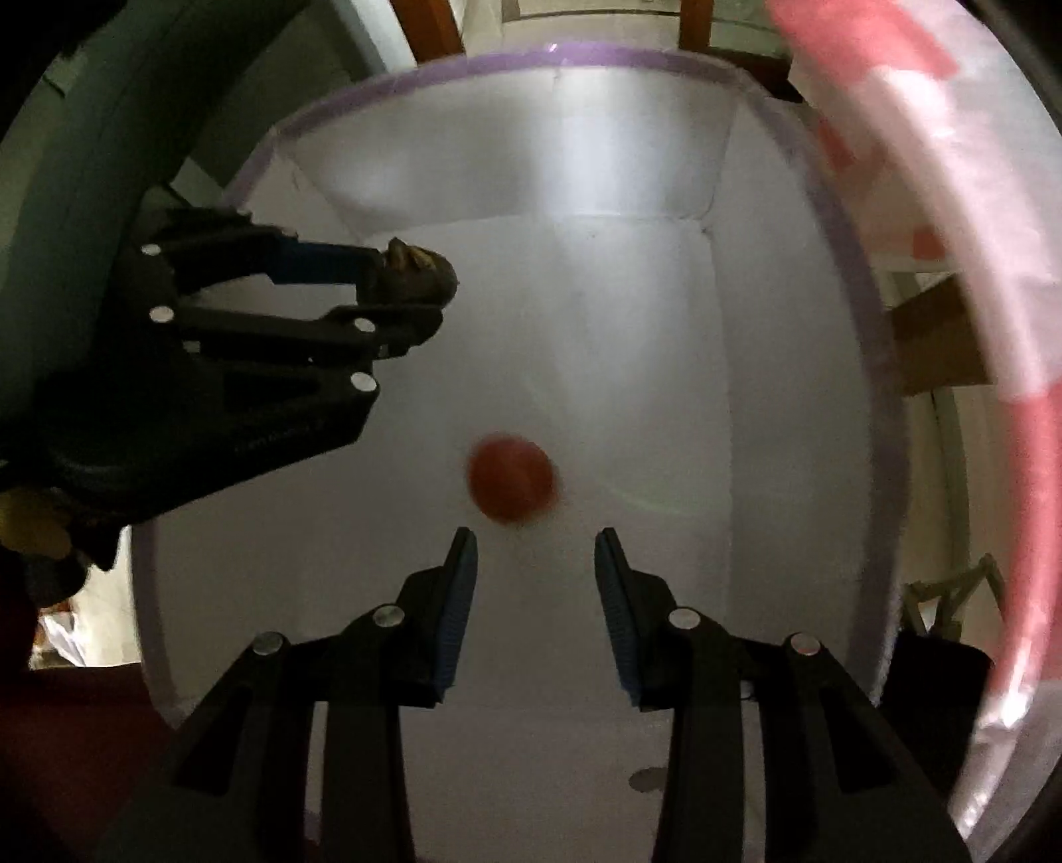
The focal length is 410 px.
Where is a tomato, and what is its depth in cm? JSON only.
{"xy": [512, 480], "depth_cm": 21.6}
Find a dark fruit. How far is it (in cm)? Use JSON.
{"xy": [419, 273], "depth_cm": 14.1}
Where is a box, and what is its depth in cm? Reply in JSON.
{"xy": [664, 372], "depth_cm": 21.7}
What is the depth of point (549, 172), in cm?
19.4
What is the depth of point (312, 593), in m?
0.206
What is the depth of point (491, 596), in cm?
21.0
